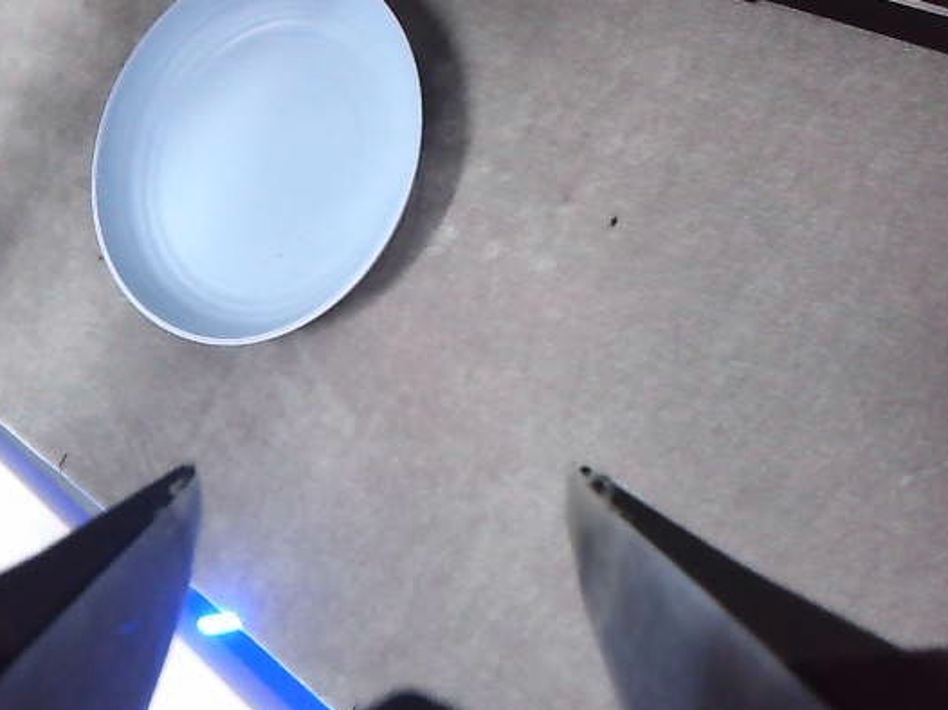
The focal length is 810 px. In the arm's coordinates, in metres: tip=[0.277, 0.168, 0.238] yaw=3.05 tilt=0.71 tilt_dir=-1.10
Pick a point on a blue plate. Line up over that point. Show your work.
Blue plate: pixel (258, 145)
Going straight down, the gripper lands at: (621, 500)
Offset right in the picture ≈ -0.179 m
Offset up in the picture ≈ 0.185 m
Picture right, in the arm's axes = (cos(yaw), sin(yaw)) = (cos(3.05), sin(3.05)) = (-0.996, 0.091)
Picture up, in the arm's axes = (-sin(yaw), cos(yaw)) = (-0.091, -0.996)
Move = offset right × picture right + offset up × picture up = -0.179 × (-0.996, 0.091) + 0.185 × (-0.091, -0.996) = (0.161, -0.201) m
New position = tip + move = (0.277, 0.168) + (0.161, -0.201) = (0.438, -0.033) m
Distance to move = √(0.161² + (-0.201)²) = 0.258 m
Lined up before moving (within 0.02 m)? 0.258 ≥ 0.02, so no
